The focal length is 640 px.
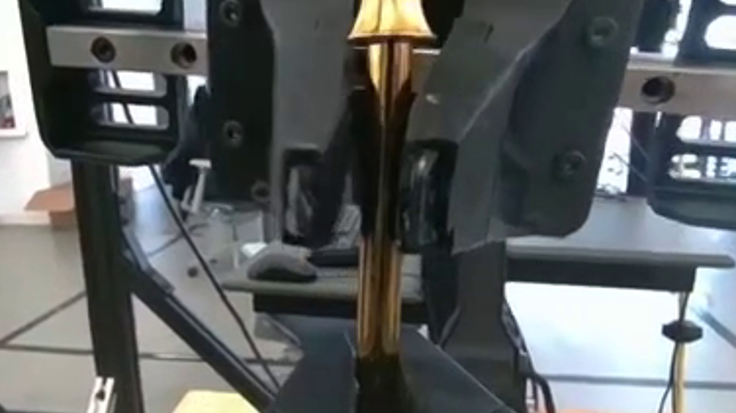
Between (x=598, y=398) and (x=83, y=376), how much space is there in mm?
2207

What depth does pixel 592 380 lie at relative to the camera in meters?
2.771

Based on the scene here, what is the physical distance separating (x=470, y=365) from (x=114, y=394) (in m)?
0.355

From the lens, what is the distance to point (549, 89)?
0.406 ft

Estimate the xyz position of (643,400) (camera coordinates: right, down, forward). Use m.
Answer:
(1.095, 0.780, 2.607)

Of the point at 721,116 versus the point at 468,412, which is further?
the point at 721,116

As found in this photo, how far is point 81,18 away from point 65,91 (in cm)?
1.8

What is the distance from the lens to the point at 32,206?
519.9cm

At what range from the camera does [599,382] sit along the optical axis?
275.3 centimetres

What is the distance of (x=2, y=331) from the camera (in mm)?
3175

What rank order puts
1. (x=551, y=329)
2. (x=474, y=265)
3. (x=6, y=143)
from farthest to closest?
(x=6, y=143), (x=551, y=329), (x=474, y=265)

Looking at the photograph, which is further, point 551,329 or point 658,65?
point 551,329

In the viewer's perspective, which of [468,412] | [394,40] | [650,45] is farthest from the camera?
[650,45]

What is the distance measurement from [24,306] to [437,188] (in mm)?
4065

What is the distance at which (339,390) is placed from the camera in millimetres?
78

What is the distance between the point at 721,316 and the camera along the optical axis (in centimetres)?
346.3

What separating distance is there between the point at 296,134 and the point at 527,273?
92.3 cm

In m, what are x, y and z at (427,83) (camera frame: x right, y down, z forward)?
(0.008, -0.018, 0.095)

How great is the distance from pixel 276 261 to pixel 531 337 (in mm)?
2377

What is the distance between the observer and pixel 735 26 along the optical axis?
0.139 meters

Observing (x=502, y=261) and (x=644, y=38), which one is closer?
(x=644, y=38)

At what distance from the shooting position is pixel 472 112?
9.3 cm

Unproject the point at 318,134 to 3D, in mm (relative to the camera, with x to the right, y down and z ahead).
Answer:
(-7, -10, 90)
